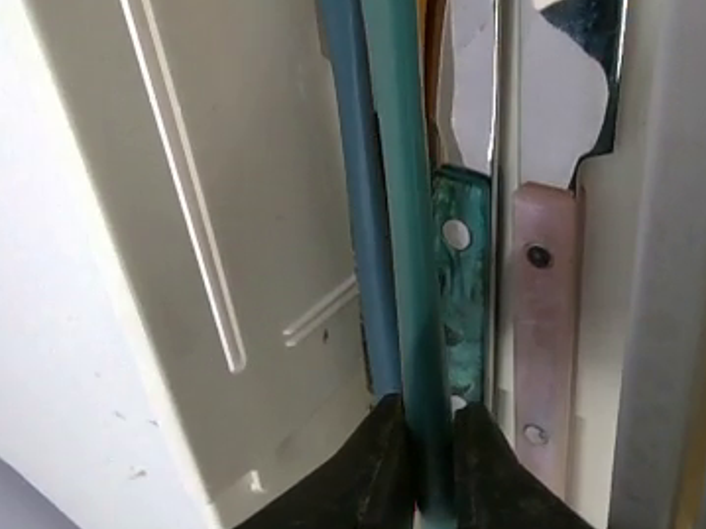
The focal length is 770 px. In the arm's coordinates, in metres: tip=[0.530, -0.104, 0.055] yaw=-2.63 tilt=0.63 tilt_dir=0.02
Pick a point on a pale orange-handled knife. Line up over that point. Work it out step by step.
Pale orange-handled knife: pixel (543, 297)
Spot straight below the gripper: (488, 353)
Error right in the image ~ 0.012 m
Error up in the image ~ 0.017 m
Image right, in the arm's axes = (cos(yaw), sin(yaw)) = (cos(-2.63), sin(-2.63)) = (-0.872, -0.490)
Image up, in the arm's axes = (-sin(yaw), cos(yaw)) = (0.490, -0.872)
Move = error right * image right + error up * image up = 0.012 * (-0.872, -0.490) + 0.017 * (0.490, -0.872) = (-0.002, -0.021) m
New position = tip + move = (0.530, -0.104) + (-0.002, -0.021) = (0.528, -0.125) m
Length of the move = sqrt((-0.002)**2 + (-0.021)**2) = 0.021 m
Lined up before the move (within 0.02 m)? 0.021 >= 0.02, so no
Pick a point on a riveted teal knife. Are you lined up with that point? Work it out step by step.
Riveted teal knife: pixel (461, 276)
Spot straight below the gripper: (488, 353)
Error right in the image ~ -0.005 m
Error up in the image ~ 0.018 m
Image right, in the arm's axes = (cos(yaw), sin(yaw)) = (cos(-2.63), sin(-2.63)) = (-0.872, -0.490)
Image up, in the arm's axes = (-sin(yaw), cos(yaw)) = (0.490, -0.872)
Move = error right * image right + error up * image up = -0.005 * (-0.872, -0.490) + 0.018 * (0.490, -0.872) = (0.013, -0.013) m
New position = tip + move = (0.530, -0.104) + (0.013, -0.013) = (0.543, -0.117) m
Length of the move = sqrt(0.013**2 + (-0.013)**2) = 0.018 m
Lined up (within 0.02 m)? 0.018 < 0.02, so yes
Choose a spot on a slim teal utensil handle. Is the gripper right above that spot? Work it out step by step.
Slim teal utensil handle: pixel (396, 130)
Spot straight below the gripper: (488, 353)
Error right in the image ~ -0.005 m
Error up in the image ~ 0.054 m
Image right, in the arm's axes = (cos(yaw), sin(yaw)) = (cos(-2.63), sin(-2.63)) = (-0.872, -0.490)
Image up, in the arm's axes = (-sin(yaw), cos(yaw)) = (0.490, -0.872)
Move = error right * image right + error up * image up = -0.005 * (-0.872, -0.490) + 0.054 * (0.490, -0.872) = (0.031, -0.045) m
New position = tip + move = (0.530, -0.104) + (0.031, -0.045) = (0.561, -0.149) m
Length of the move = sqrt(0.031**2 + (-0.045)**2) = 0.055 m
Lined up (within 0.02 m)? 0.055 >= 0.02, so no
